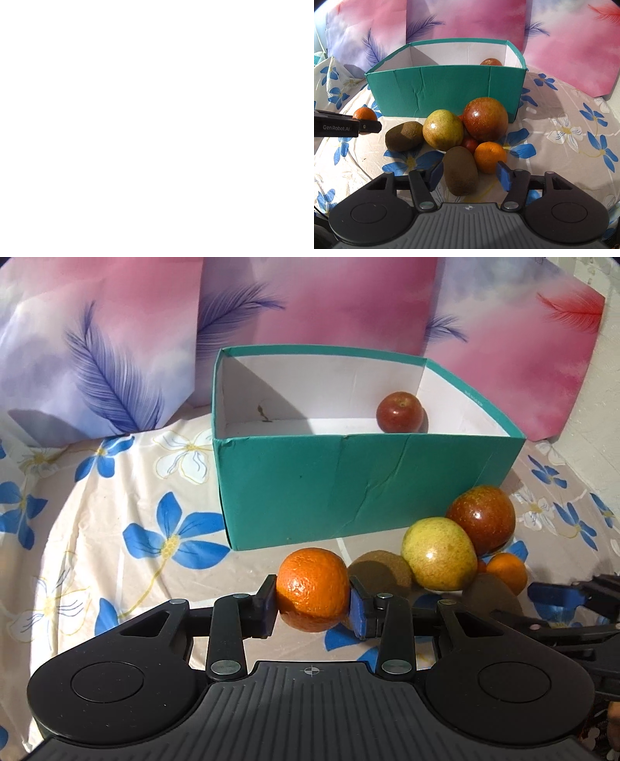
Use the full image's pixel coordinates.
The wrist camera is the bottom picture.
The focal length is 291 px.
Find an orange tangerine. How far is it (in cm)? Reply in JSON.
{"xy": [313, 586], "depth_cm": 11.9}
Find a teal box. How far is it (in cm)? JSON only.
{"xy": [349, 487], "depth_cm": 20.8}
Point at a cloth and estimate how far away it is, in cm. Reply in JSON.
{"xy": [97, 528], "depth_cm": 23.1}
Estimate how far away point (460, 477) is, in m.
0.234
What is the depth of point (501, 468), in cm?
24.5
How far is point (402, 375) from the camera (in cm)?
36.4
